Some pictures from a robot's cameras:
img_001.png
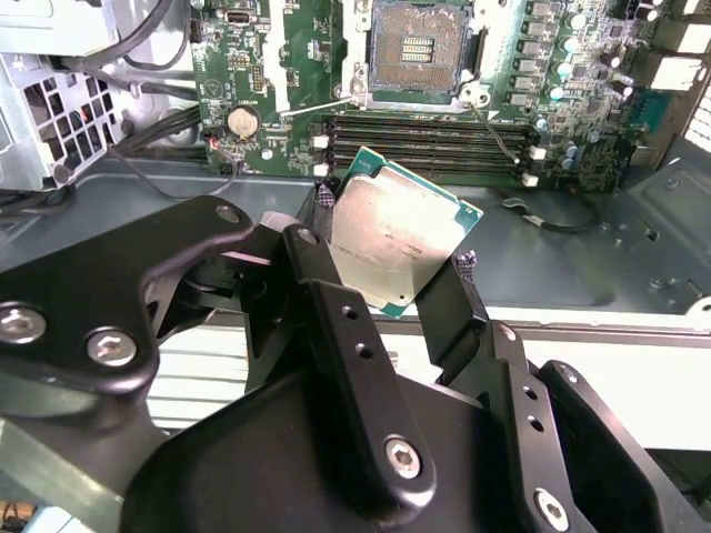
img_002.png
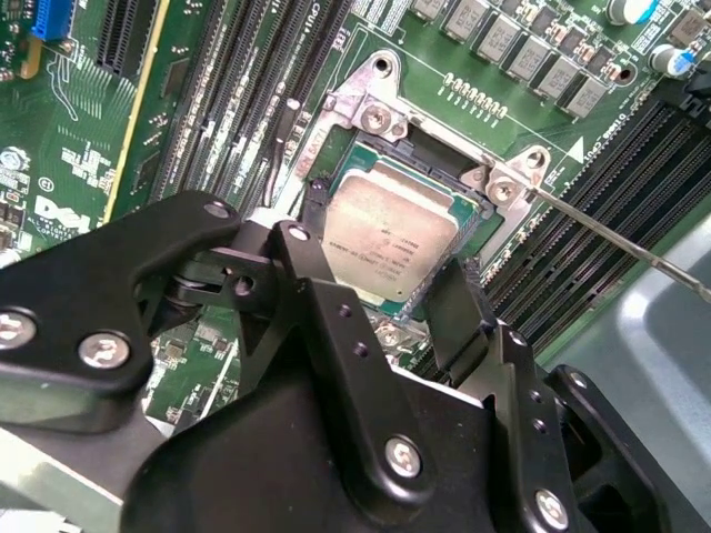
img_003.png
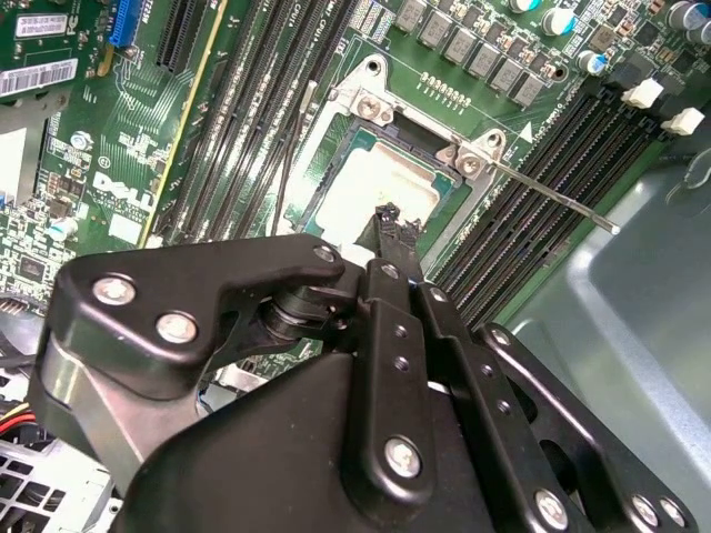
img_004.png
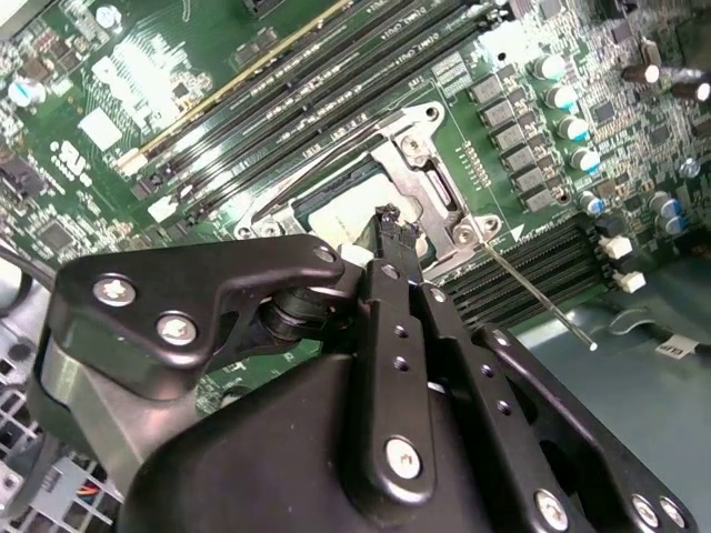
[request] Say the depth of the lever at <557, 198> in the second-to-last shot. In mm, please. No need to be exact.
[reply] around 135 mm
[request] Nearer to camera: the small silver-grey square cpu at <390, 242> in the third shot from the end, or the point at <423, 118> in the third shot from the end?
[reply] the point at <423, 118> in the third shot from the end
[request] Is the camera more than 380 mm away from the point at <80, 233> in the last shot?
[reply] no
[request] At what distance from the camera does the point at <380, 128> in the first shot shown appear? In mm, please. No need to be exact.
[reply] around 302 mm
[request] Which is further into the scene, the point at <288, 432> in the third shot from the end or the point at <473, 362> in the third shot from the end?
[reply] the point at <473, 362> in the third shot from the end
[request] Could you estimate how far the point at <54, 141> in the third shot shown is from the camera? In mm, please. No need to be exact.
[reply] around 182 mm
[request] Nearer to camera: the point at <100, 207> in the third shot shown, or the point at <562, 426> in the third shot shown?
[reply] the point at <562, 426> in the third shot shown
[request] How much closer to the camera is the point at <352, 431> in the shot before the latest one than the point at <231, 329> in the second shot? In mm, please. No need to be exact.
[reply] 112 mm
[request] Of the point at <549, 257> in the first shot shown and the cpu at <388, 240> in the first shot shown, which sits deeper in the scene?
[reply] the point at <549, 257> in the first shot shown
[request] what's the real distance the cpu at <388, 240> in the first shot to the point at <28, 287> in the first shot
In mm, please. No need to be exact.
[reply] around 105 mm
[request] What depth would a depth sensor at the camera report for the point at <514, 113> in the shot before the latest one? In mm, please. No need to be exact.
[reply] around 171 mm
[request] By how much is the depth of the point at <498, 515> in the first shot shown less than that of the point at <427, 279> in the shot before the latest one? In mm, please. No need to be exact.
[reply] 141 mm
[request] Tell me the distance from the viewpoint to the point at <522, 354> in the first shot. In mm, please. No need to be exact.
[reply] around 117 mm
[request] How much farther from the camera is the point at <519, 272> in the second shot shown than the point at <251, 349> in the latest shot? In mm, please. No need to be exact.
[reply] 52 mm
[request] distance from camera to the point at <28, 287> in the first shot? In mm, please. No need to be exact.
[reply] around 65 mm
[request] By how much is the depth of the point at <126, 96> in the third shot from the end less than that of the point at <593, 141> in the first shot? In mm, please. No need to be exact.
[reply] 168 mm
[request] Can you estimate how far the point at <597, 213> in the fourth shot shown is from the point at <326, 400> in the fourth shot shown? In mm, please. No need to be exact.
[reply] around 165 mm
